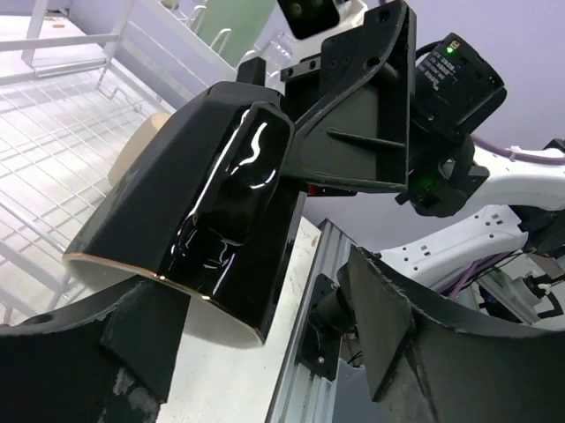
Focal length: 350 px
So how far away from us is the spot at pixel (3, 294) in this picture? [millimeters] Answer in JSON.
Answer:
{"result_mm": 327}
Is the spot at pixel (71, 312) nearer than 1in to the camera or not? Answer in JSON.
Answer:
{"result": false}
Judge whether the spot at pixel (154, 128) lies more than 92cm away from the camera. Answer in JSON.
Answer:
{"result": false}
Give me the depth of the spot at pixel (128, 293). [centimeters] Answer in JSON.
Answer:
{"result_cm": 10}
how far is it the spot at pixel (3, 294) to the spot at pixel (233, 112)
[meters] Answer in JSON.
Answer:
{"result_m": 0.33}
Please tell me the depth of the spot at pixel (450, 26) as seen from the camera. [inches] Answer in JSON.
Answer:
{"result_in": 23}
